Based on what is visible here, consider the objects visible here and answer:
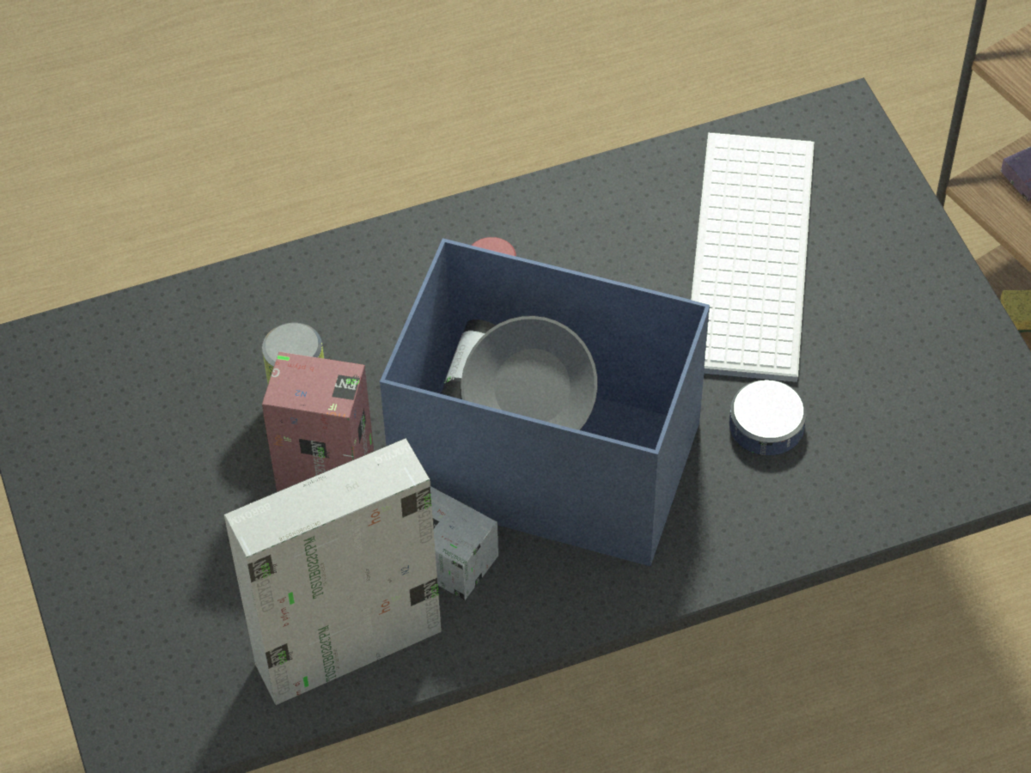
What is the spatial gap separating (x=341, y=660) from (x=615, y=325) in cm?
47.1

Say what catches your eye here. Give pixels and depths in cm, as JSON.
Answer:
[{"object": "box", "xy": [315, 416], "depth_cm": 250.8}, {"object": "can", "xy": [767, 417], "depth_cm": 266.0}]

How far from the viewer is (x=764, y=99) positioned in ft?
13.18

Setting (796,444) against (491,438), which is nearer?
(491,438)

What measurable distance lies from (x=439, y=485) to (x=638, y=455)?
0.895 feet

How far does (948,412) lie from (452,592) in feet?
1.99

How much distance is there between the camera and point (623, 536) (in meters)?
2.56

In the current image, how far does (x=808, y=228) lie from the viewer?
286.2 cm

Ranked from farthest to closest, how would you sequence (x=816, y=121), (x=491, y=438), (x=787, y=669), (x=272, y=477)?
(x=787, y=669)
(x=816, y=121)
(x=272, y=477)
(x=491, y=438)

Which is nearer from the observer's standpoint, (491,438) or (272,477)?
(491,438)

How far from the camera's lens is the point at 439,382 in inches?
107.05

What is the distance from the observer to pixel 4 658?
134.42 inches

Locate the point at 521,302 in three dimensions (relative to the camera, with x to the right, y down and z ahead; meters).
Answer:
(0.007, -0.092, 2.618)

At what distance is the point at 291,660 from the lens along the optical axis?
2441mm

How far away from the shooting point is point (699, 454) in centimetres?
267.4

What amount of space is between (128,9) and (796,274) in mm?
1771

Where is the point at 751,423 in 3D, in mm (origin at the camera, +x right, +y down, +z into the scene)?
(263, 42, 2655)

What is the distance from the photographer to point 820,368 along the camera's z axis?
2741mm
